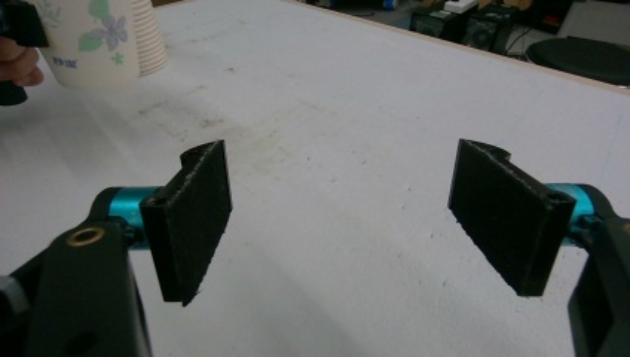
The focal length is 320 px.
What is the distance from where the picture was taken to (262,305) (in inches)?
6.77

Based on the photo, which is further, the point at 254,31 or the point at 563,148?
the point at 254,31

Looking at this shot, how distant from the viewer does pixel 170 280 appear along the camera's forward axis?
0.242 feet

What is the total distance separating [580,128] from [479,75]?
0.120 metres

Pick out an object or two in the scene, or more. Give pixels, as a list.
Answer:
- cup (85, 37)

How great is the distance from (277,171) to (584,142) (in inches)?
10.50

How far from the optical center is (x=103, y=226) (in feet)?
0.225

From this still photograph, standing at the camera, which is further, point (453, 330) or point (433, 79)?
point (433, 79)

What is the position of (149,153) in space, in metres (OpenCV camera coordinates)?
(-0.138, -0.020, 0.268)

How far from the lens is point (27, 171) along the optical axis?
25.2cm

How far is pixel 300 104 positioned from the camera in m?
0.324

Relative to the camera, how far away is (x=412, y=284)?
181 millimetres

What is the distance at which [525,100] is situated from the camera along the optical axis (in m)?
0.330

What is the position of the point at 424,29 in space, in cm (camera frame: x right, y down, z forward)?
(50.8, -69.2, 149.3)

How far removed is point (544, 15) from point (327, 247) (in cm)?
284.7

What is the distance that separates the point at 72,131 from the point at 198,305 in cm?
22.8

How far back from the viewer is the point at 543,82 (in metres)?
0.359

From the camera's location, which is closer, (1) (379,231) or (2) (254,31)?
(1) (379,231)
